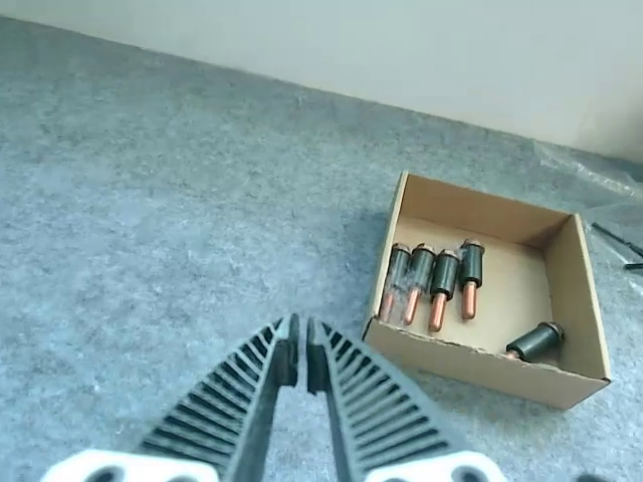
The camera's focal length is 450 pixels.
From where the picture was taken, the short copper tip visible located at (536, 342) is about 326 millimetres away.
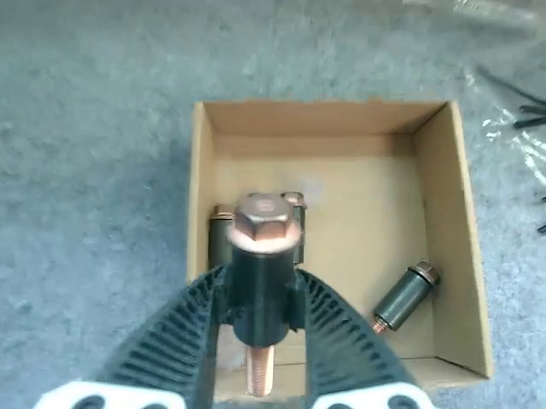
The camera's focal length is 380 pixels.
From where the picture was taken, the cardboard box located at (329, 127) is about 253 millimetres away.
